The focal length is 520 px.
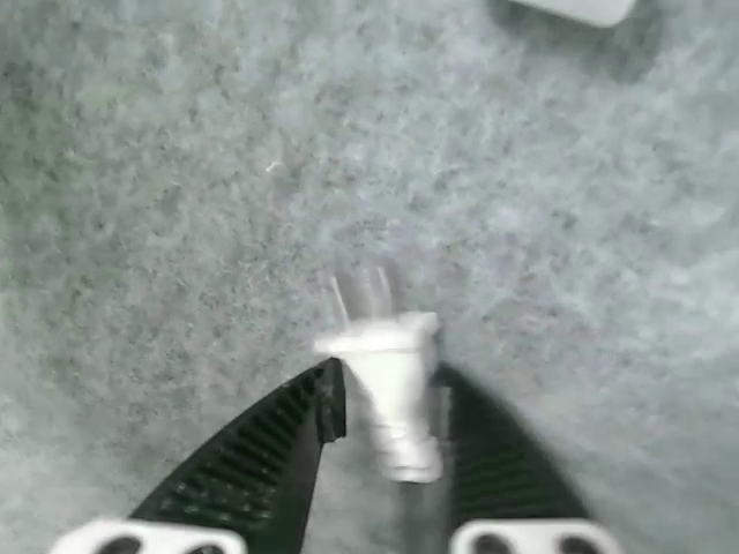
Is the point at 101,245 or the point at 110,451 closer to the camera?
the point at 101,245

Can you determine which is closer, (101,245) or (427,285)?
(427,285)

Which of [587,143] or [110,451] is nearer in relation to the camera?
[587,143]

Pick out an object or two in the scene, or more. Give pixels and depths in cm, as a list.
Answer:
- grey felt-like table cover [174,173]: 13.3 cm
- white two-prong plug [395,431]: 11.7 cm

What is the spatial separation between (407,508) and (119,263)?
3.95 inches

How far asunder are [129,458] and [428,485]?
10.0cm

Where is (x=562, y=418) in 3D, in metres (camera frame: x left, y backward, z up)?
(-0.040, -0.114, -0.031)

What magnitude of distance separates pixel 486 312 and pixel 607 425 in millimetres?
34

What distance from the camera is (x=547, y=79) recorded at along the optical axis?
0.099m

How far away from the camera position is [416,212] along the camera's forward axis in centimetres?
11.4

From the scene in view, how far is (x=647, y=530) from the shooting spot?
11.2 cm

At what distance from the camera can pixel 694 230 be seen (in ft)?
0.317

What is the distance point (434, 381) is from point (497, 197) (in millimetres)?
42

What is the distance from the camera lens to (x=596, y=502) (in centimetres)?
11.5

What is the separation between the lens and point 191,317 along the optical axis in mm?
140

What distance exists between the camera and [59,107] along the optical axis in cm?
14.2

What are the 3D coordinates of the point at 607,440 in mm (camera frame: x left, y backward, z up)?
(-48, -111, -35)

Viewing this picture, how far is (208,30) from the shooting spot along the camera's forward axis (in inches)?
4.77
